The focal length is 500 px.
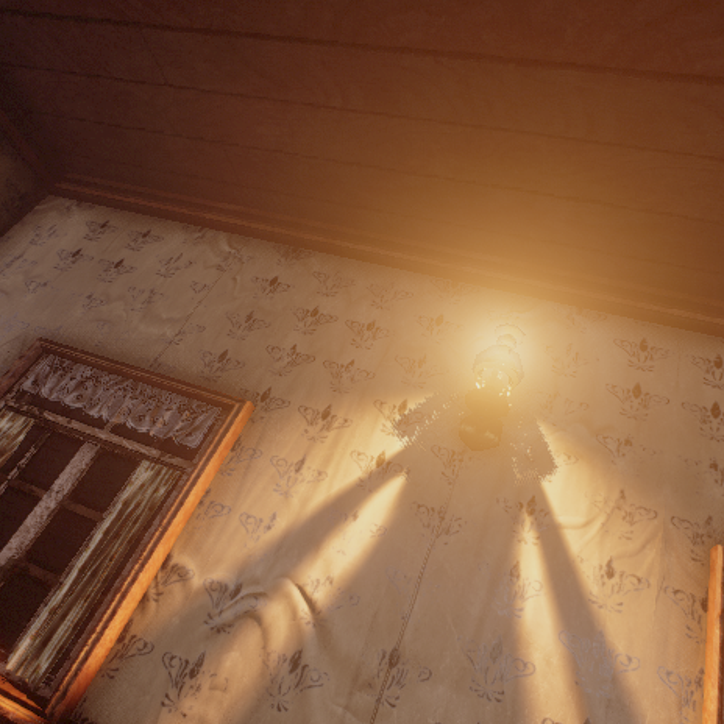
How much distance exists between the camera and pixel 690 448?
2.41 metres

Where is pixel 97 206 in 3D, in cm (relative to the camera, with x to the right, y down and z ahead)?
(-211, -124, 431)

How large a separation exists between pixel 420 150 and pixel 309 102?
2.26ft

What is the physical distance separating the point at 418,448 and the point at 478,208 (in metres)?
1.50

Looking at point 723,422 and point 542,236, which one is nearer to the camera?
point 723,422

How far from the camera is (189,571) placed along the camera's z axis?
2.44 meters

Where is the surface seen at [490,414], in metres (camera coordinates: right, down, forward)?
(0.66, 0.27, 2.46)

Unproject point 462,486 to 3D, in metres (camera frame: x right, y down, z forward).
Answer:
(0.52, 0.63, 2.48)

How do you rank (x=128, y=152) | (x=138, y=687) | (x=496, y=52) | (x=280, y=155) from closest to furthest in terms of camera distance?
(x=138, y=687) < (x=496, y=52) < (x=280, y=155) < (x=128, y=152)

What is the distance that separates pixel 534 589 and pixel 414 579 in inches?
21.4

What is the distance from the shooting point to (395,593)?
2228 millimetres

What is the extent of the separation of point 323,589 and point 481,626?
73 cm

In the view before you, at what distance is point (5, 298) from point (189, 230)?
1344 millimetres

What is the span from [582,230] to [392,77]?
52.4 inches

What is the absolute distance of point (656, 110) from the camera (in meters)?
2.21

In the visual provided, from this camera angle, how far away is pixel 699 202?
2.43 meters

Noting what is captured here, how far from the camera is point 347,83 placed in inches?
109

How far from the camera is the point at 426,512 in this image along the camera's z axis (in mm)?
2425

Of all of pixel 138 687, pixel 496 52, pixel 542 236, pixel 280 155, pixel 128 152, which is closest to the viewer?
pixel 138 687

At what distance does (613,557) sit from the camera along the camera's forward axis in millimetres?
2165

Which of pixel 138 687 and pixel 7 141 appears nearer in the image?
pixel 138 687

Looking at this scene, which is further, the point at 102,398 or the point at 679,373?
the point at 102,398

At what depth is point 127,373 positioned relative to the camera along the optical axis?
312 centimetres
